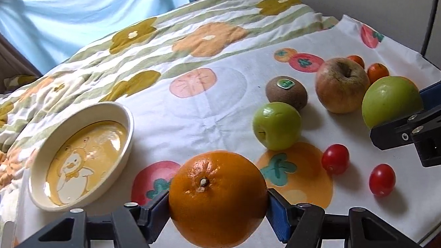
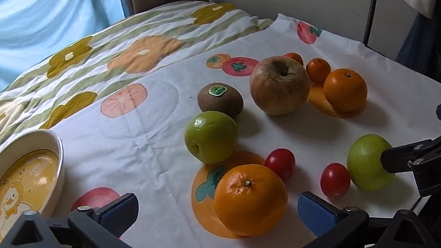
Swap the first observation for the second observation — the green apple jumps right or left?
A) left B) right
A)
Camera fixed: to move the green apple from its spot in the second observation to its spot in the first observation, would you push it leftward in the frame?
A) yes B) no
B)
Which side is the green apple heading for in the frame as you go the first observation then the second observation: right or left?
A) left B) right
A)
